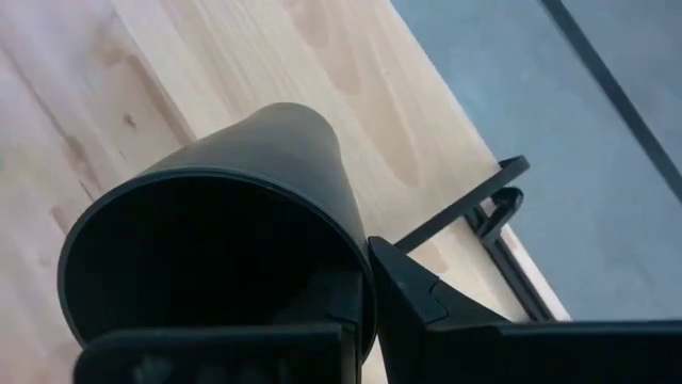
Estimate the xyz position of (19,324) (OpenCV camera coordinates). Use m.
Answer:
(-0.352, 0.147, 0.378)

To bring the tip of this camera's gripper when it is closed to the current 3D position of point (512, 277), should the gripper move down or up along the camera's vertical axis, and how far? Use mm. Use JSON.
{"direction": "down", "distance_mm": 88}

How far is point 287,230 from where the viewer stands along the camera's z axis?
171 millimetres

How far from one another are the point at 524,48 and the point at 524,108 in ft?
0.81

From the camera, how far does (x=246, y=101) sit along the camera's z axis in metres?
0.28

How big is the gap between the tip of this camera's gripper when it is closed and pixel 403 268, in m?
0.03

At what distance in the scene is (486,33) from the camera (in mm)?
1369

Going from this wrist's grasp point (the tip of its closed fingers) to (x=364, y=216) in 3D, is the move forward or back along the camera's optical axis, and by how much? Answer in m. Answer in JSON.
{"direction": "forward", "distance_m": 0.181}

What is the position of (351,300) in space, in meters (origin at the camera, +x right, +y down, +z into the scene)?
(0.002, 0.021, 0.065)

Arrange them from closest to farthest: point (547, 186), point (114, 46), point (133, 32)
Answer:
1. point (133, 32)
2. point (114, 46)
3. point (547, 186)

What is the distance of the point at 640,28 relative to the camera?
4.837 feet

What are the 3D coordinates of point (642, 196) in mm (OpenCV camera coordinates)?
(1246, 21, 1405)

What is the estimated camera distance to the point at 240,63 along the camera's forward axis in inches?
10.87

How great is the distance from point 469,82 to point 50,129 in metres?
1.31

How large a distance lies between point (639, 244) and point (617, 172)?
0.30m

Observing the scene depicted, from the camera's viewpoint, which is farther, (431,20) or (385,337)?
(431,20)

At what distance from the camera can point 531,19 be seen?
1402mm

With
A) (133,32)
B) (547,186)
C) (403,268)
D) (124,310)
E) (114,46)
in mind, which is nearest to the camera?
(403,268)

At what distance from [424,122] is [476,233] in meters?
0.19

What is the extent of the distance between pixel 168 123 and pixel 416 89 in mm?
293

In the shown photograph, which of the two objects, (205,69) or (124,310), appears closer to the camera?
(124,310)

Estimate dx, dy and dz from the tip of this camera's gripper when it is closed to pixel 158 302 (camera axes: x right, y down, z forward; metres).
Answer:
(-0.073, 0.020, 0.009)

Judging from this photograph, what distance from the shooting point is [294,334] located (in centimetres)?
3.5

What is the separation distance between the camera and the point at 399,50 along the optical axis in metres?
0.30

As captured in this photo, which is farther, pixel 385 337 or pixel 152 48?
pixel 152 48

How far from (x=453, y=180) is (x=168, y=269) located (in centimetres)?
24.1

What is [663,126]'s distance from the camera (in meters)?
1.45
